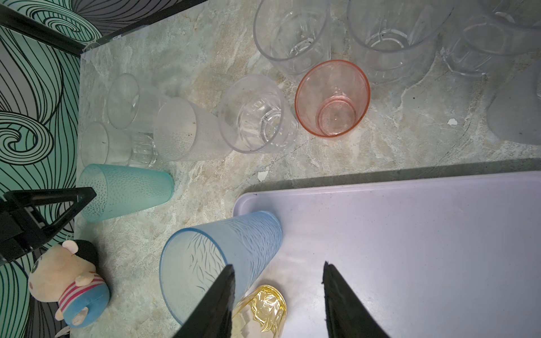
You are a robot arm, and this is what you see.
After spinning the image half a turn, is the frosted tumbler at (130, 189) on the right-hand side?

yes

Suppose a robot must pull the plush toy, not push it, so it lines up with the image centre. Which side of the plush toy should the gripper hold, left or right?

right

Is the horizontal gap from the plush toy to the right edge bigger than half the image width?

yes

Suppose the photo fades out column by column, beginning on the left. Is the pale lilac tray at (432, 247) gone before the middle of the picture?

no

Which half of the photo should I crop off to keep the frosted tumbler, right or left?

right

